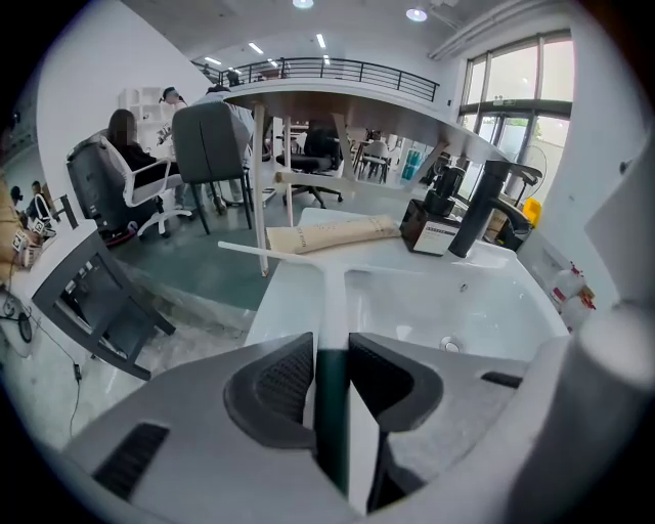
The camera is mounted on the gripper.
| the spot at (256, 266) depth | 78.8 centimeters |
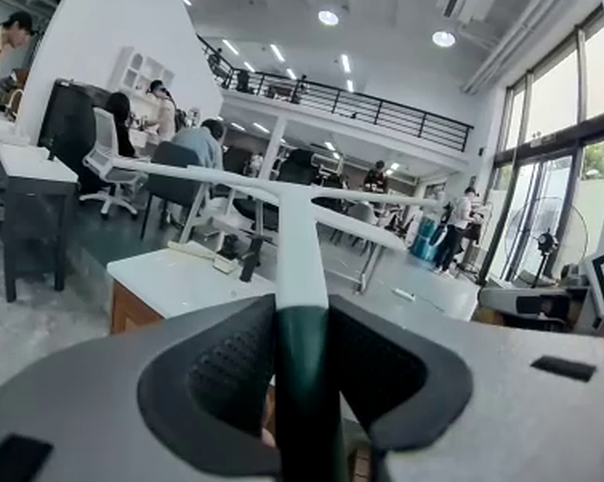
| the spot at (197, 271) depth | 81.1 centimeters |
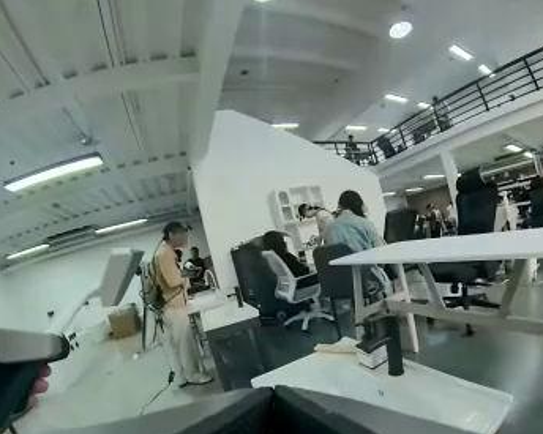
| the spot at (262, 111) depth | 781.2 centimeters |
